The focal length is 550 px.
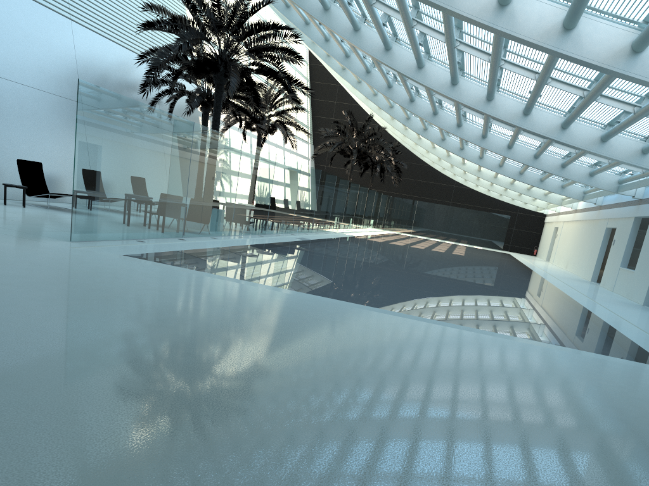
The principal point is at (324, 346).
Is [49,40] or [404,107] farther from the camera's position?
[404,107]

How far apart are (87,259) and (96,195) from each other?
233cm

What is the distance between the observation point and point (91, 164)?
9666mm

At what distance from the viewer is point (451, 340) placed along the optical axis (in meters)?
6.87

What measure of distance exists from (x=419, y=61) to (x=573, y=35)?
632cm

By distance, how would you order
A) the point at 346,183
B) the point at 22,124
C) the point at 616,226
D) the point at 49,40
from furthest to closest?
the point at 346,183, the point at 616,226, the point at 49,40, the point at 22,124

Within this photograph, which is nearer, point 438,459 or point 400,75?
point 438,459

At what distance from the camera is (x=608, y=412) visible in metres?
4.95

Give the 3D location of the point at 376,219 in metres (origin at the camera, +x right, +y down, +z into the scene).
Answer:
(3.75, -9.04, 39.65)

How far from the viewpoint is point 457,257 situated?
25.3 m

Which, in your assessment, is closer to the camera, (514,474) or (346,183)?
(514,474)

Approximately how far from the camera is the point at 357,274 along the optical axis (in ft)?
40.6

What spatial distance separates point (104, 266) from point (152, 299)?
6.74 ft

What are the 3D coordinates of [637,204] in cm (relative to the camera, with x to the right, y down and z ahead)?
(1070, -485, 1890)

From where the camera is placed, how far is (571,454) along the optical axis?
3806 mm

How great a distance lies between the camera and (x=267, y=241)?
1665cm

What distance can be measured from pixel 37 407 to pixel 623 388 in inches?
218

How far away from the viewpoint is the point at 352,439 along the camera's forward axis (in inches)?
136

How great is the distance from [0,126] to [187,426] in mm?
15849

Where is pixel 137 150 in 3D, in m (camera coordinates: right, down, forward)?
(-3.67, -3.83, 10.86)

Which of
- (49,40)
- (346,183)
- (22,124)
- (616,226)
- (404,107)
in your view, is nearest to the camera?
(22,124)

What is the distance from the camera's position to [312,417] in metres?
3.67

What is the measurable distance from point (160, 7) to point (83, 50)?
510 centimetres
